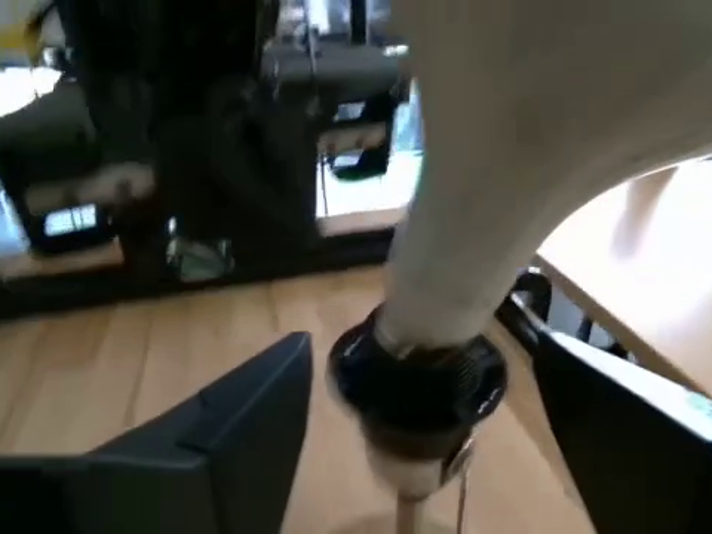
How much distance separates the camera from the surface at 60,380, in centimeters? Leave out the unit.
45.0
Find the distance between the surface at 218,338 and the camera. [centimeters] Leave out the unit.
49.7
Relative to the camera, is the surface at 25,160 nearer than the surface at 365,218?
yes
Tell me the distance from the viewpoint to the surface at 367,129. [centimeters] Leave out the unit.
26.5
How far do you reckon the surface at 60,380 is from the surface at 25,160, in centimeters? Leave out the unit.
32.8
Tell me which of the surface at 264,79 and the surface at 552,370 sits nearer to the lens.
surface at 552,370
